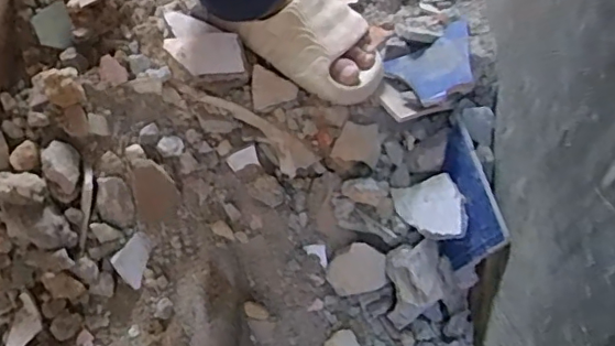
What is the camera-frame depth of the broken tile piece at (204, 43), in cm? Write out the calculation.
Edge pixels: (164, 39), (245, 72)
Actual span parallel to the image plane ≈ 10.7 cm
Span in the image = √((245 − 164)² + (72 − 39)²) = 87 px
Focal length ≈ 620 px
Distance from the camera = focal length × actual span ÷ span in the image = 620 × 10.7 ÷ 87 = 76.3 cm
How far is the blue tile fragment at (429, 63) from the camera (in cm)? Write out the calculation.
Edge pixels: (386, 76), (468, 28)
Actual span parallel to the image plane ≈ 11.6 cm
Span in the image = √((468 − 386)² + (76 − 28)²) = 95 px
Distance from the camera = focal length × actual span ÷ span in the image = 620 × 11.6 ÷ 95 = 75.7 cm
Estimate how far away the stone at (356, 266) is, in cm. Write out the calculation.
Edge pixels: (326, 270), (385, 270)
Actual span parallel to the image plane ≈ 7.5 cm
Span in the image = 385 − 326 = 59 px
Distance from the camera = focal length × actual span ÷ span in the image = 620 × 7.5 ÷ 59 = 78.8 cm
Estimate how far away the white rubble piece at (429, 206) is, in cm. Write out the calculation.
Edge pixels: (394, 207), (465, 207)
Actual span parallel to the image plane ≈ 8.2 cm
Span in the image = 465 − 394 = 71 px
Distance from the camera = focal length × actual span ÷ span in the image = 620 × 8.2 ÷ 71 = 71.6 cm
